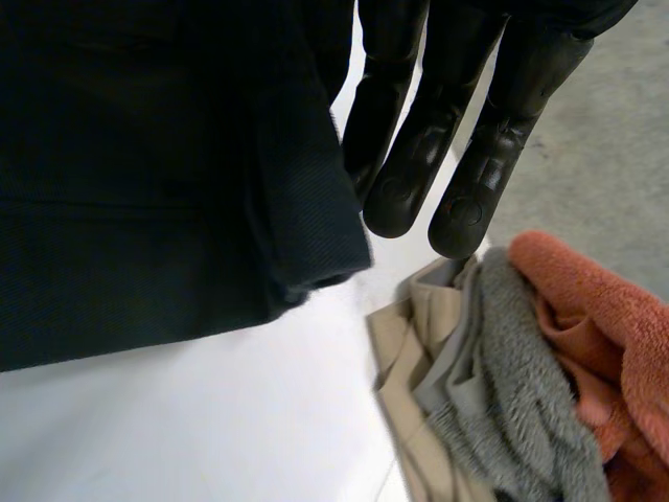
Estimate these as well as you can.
Operator: Estimate the extra distance from the camera to the spot at pixel (536,162) compared with the spot at pixel (664,350).
Robot: The extra depth of the spot at pixel (536,162) over the spot at pixel (664,350) is 0.386 metres.
Operator: Which sits closer to the camera, the spot at pixel (397,458) or the spot at pixel (344,101), in this frame?
Robot: Checking the spot at pixel (397,458) against the spot at pixel (344,101), the one with less depth is the spot at pixel (397,458).
Operator: Tell me the distance between the camera and the spot at pixel (499,323).
Robot: Along the camera's viewing axis, the spot at pixel (499,323) is 0.269 metres out.
Operator: Need depth of the spot at pixel (453,332) from the camera.
Robot: The spot at pixel (453,332) has a depth from the camera of 0.274 metres.
Operator: Is the spot at pixel (350,311) less than 0.12 metres away from where the picture was taken?
Robot: Nope.
